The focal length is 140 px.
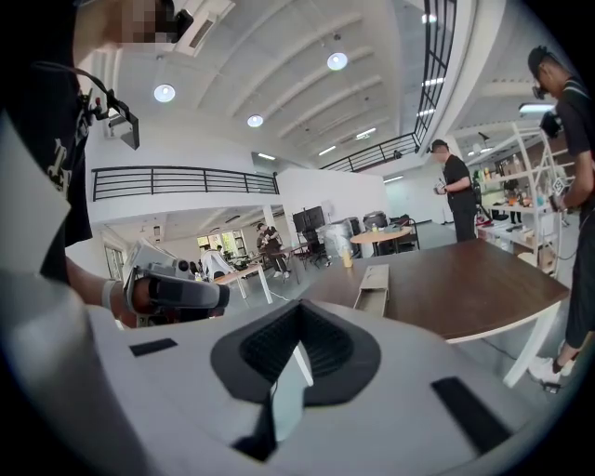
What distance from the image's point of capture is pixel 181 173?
298.6 cm

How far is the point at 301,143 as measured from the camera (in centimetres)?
606.1

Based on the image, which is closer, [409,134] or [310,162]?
[409,134]

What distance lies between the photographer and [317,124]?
506.0cm

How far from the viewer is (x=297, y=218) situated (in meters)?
4.719

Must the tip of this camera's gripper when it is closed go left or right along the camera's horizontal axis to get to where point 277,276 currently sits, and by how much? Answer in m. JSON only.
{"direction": "left", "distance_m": 0.612}

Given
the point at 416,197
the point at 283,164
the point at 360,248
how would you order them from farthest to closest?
the point at 283,164, the point at 416,197, the point at 360,248

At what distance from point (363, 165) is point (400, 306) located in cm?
555.6

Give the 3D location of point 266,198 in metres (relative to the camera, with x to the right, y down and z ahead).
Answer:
(-1.244, -1.346, 4.969)

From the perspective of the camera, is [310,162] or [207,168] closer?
[207,168]

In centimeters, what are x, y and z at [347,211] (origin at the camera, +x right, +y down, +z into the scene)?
(134.2, -68.2, 388.7)

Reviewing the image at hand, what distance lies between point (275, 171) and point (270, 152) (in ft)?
2.750

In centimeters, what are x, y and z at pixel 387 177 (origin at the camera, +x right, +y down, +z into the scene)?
(309.2, -207.5, 434.2)

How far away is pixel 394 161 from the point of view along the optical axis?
3.920 m

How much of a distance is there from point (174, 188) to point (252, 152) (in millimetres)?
3167

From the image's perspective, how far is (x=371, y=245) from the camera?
266.5 centimetres

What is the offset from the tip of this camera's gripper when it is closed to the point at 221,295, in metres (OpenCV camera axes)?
(-0.069, 0.005, 0.013)

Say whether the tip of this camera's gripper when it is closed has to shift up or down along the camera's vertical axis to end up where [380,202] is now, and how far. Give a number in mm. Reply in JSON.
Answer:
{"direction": "up", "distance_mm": 939}

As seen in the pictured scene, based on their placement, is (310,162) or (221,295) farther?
(310,162)

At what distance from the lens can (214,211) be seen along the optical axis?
3.926 meters

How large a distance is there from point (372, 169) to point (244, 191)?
14.653 ft

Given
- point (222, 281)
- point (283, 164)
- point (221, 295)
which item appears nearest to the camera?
point (221, 295)

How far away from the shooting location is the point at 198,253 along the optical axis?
5.519 meters

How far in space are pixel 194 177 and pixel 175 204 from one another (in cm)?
98.1

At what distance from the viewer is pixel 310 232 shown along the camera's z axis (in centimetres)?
425.4

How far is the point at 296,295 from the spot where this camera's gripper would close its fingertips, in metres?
2.396

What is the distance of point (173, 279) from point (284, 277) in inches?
134.23
